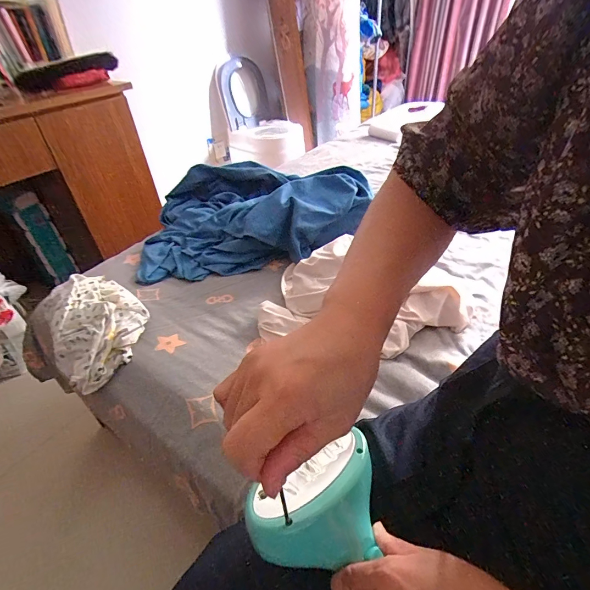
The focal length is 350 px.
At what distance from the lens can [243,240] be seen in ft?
2.529

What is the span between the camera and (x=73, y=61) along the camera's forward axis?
3.922ft

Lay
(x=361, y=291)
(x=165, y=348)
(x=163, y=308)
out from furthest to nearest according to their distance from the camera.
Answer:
(x=163, y=308) → (x=165, y=348) → (x=361, y=291)

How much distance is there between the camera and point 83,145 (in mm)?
1150

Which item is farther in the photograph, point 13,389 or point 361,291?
point 13,389

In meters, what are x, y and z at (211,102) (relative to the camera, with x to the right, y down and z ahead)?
(-0.466, -1.072, 1.966)

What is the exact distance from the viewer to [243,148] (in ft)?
7.397

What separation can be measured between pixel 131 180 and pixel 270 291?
39.57 inches

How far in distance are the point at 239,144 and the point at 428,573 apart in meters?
2.344

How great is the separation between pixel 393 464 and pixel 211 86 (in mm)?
2055

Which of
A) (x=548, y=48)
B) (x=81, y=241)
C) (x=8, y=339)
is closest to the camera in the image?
(x=548, y=48)

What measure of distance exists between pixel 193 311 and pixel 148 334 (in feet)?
0.303

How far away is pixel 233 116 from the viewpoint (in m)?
2.185

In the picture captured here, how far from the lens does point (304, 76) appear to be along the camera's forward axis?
2.069 metres

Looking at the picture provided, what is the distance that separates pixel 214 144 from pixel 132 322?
194.4 centimetres

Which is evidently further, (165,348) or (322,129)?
(322,129)

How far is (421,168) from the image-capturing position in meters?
0.287

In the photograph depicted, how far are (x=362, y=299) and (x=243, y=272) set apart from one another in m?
0.542

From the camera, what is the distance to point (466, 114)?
0.237 meters

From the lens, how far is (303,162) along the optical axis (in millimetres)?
1263

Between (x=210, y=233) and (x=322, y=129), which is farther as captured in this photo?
(x=322, y=129)

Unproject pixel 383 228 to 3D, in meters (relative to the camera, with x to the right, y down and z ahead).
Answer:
(0.075, -0.056, 0.299)

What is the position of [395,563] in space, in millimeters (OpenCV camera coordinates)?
(68, 182, 239)
